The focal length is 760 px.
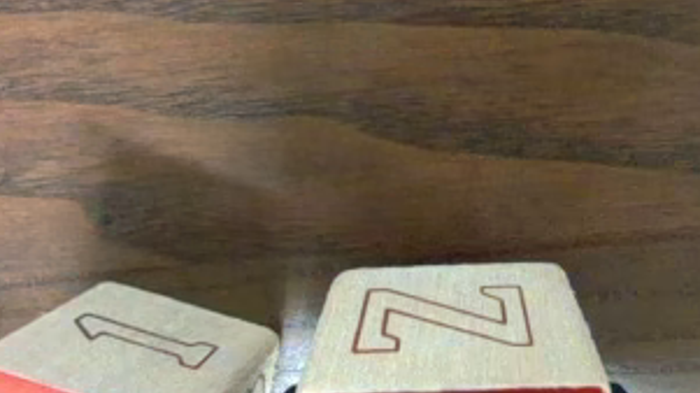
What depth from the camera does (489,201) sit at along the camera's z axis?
105 millimetres

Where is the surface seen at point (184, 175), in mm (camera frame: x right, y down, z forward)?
(-24, -3, 114)

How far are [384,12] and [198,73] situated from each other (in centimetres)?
2.8

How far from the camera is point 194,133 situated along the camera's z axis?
11.3 centimetres

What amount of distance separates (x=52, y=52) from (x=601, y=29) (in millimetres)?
79

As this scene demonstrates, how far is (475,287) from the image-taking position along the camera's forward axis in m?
0.094

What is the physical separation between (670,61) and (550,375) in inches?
1.87

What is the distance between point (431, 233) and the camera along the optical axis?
10.8 cm

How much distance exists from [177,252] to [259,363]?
0.072ft

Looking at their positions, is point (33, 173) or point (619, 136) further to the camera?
point (33, 173)

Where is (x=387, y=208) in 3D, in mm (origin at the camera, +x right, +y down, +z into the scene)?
(6, 2, 108)

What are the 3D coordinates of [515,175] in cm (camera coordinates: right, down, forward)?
(2.3, -0.3, 10.3)

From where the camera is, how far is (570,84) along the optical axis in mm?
99

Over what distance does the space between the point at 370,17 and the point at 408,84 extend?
0.011 metres

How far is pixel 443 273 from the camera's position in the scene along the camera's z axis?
0.099 meters

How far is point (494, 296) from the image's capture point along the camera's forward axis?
0.298ft

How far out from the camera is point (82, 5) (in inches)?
4.44

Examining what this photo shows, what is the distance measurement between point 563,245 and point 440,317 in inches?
1.04

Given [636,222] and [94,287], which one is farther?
[94,287]

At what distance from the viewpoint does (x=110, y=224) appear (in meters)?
0.119
